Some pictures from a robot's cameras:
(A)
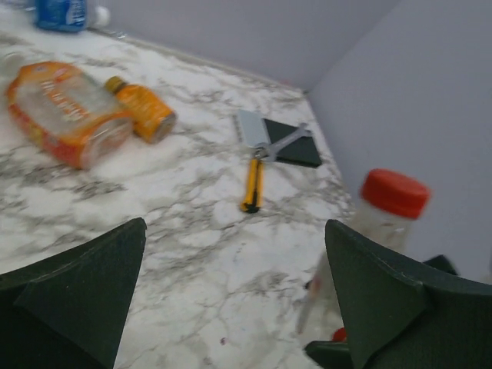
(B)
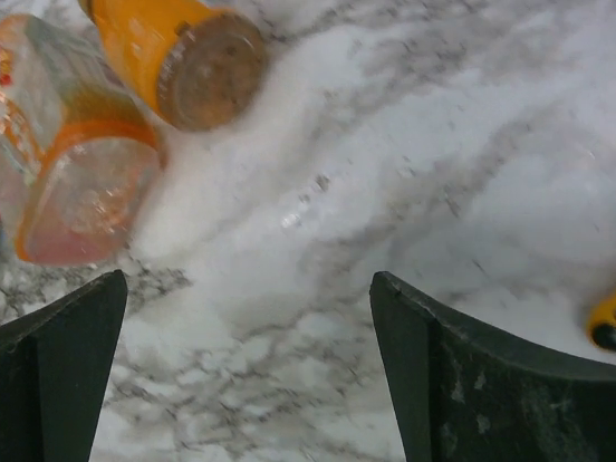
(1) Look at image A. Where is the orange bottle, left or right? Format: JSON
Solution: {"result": "left"}
